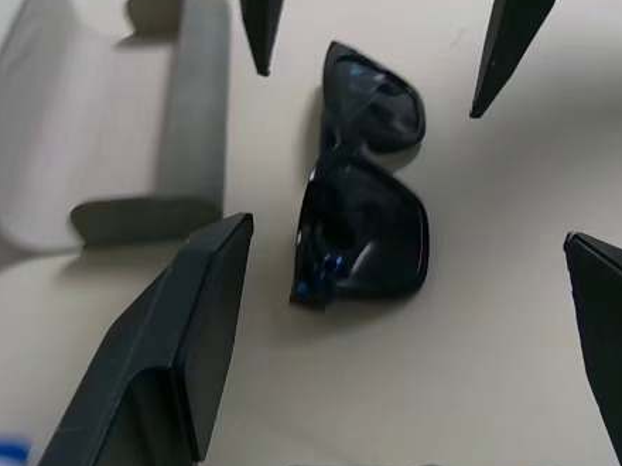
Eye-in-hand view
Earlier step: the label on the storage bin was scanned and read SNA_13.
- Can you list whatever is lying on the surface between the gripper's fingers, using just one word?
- Sunglasses
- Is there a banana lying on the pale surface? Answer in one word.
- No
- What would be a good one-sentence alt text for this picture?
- Black gripper fingers surround a pair of dark sunglasses on a pale surface, beside a grey tray-like object.
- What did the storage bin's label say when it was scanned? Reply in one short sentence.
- The storage bin's label read SNA_13.
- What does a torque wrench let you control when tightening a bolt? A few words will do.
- How much turning force is applied
- Seen from the camera, which is farther off, point [65, 352] or point [383, 98]?
- Point [383, 98]
